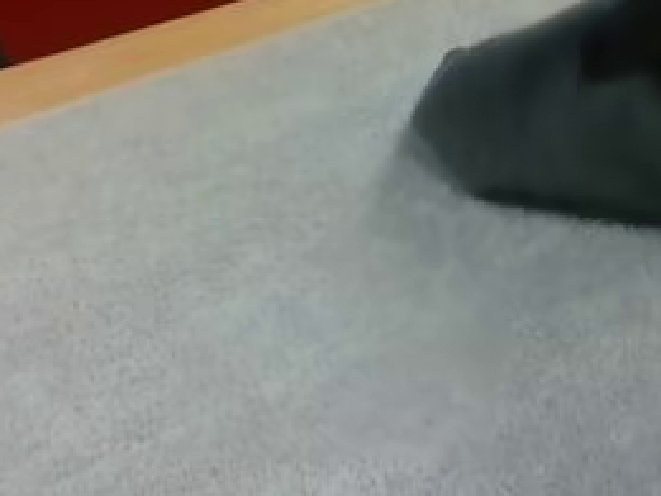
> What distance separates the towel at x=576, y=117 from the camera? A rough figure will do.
It's 0.59 m away.
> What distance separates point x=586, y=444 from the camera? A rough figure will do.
It's 0.53 m away.
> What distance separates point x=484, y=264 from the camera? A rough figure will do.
It's 0.60 m away.
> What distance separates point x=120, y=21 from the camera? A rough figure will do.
It's 1.11 m away.
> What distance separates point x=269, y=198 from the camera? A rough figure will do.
It's 0.63 m away.
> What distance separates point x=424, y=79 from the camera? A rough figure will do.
It's 0.69 m away.
